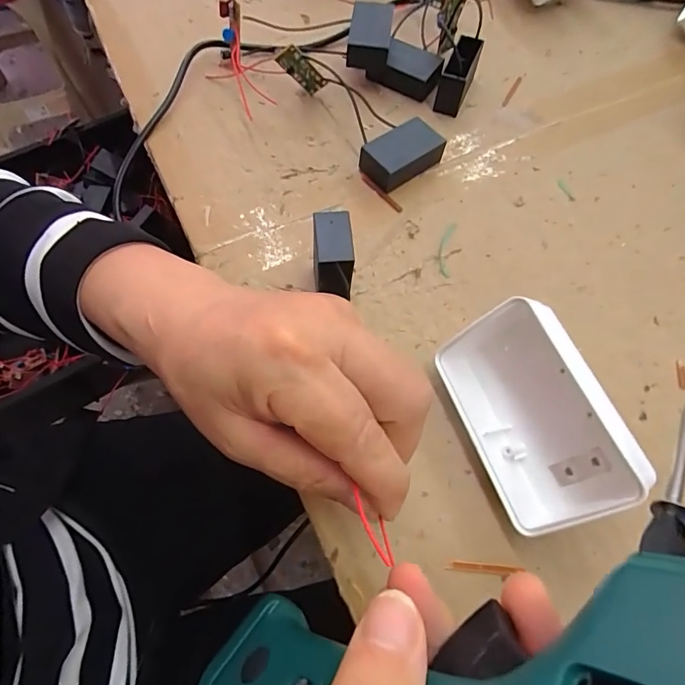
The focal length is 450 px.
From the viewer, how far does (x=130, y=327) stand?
18.4cm

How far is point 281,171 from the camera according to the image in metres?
0.29

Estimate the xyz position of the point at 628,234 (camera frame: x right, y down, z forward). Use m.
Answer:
(0.174, -0.066, 0.279)

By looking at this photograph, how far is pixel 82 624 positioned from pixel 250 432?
0.22 m

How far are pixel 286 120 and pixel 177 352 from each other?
0.22 meters

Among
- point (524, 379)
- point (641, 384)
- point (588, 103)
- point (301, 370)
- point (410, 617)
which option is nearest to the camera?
point (410, 617)

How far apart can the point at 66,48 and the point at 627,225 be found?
1.47 m

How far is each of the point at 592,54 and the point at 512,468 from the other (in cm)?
34.3

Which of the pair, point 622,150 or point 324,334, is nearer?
point 324,334

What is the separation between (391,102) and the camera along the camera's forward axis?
32.5cm

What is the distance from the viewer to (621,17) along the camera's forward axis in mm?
383

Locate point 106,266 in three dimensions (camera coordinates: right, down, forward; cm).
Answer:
(-10.5, -3.4, 19.8)

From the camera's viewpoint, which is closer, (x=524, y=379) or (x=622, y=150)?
(x=524, y=379)

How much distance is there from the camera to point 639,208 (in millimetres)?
288

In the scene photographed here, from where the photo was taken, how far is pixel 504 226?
0.28 m

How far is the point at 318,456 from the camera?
0.529ft

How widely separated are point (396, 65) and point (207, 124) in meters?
0.14

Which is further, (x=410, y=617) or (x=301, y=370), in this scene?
(x=301, y=370)

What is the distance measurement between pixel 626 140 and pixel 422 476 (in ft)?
0.88

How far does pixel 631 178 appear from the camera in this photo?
0.30m

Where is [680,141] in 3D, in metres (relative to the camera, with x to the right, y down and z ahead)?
(0.232, -0.138, 0.312)

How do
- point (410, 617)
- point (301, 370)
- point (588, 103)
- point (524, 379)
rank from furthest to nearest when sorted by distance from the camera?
1. point (588, 103)
2. point (524, 379)
3. point (301, 370)
4. point (410, 617)

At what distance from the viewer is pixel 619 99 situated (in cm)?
32.7
